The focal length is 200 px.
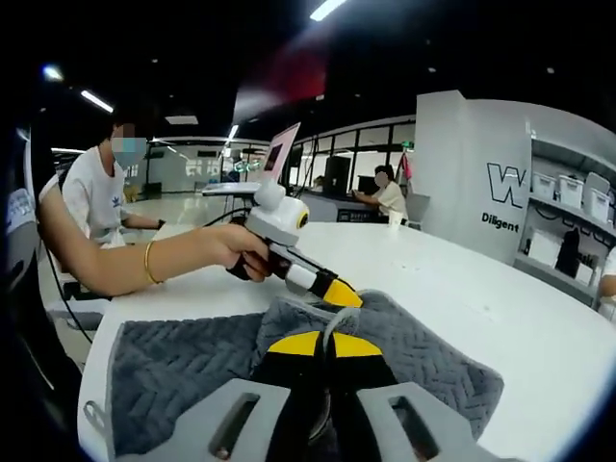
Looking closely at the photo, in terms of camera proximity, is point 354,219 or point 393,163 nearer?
point 354,219

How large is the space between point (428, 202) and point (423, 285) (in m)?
2.29

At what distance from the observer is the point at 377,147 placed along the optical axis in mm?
3899

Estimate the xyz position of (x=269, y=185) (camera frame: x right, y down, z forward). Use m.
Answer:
(-0.063, -0.072, 0.251)

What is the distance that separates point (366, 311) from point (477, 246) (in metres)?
2.55

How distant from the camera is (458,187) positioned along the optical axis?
2025 mm

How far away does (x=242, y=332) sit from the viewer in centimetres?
19.0

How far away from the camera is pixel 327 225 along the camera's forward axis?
83.7cm

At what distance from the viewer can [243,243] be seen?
252 mm

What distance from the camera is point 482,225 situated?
1.89 meters

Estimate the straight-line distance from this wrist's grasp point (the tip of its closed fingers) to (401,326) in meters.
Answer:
0.14

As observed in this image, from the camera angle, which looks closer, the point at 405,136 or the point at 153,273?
the point at 153,273

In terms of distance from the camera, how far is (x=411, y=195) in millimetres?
2393

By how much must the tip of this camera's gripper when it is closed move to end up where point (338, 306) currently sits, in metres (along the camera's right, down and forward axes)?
(0.015, 0.033, 0.134)

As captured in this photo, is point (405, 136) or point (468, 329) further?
point (405, 136)

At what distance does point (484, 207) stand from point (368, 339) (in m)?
2.61

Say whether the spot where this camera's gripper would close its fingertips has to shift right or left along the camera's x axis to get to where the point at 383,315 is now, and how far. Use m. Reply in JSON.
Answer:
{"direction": "right", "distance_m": 0.072}

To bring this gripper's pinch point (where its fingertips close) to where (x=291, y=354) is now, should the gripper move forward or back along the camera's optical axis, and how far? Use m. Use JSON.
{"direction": "back", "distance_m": 0.044}

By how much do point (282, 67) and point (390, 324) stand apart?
86.9 centimetres

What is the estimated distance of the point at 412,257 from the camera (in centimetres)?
55.9

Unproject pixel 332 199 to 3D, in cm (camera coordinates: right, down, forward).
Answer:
(16.8, -49.4, 241.7)

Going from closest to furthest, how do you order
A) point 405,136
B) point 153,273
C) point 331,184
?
point 153,273 < point 331,184 < point 405,136

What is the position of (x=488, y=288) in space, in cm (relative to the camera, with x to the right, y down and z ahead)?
(43.5, 12.2, 37.6)

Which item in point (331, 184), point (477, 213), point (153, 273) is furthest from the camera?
point (331, 184)

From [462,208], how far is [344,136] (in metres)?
3.75

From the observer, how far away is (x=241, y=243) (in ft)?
0.83

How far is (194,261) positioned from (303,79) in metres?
0.63
